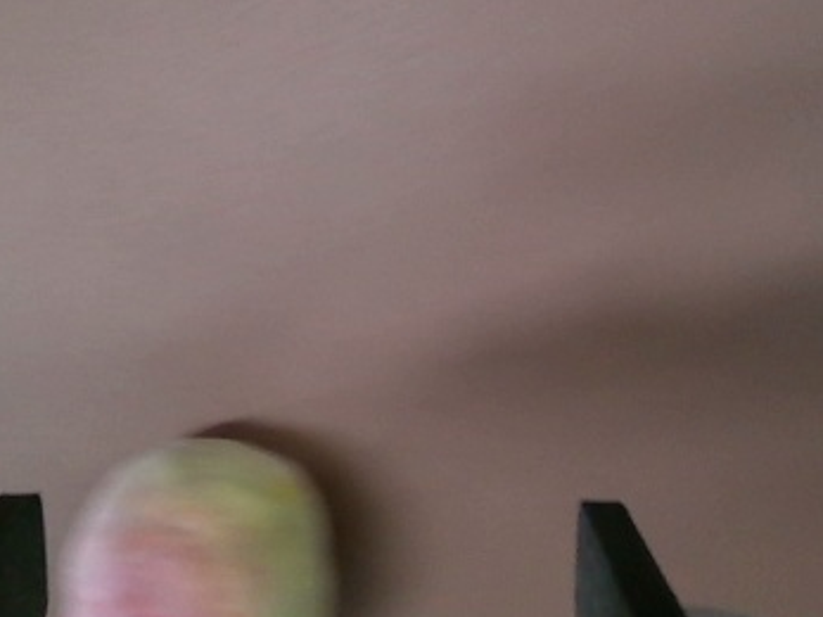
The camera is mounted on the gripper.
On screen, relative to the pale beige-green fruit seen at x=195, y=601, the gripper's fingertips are higher.
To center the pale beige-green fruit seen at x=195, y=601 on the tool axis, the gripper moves 34 mm to the left and 50 mm down.
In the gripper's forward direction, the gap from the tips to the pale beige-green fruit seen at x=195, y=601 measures 58 mm.
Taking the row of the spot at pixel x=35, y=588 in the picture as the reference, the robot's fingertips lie above it.
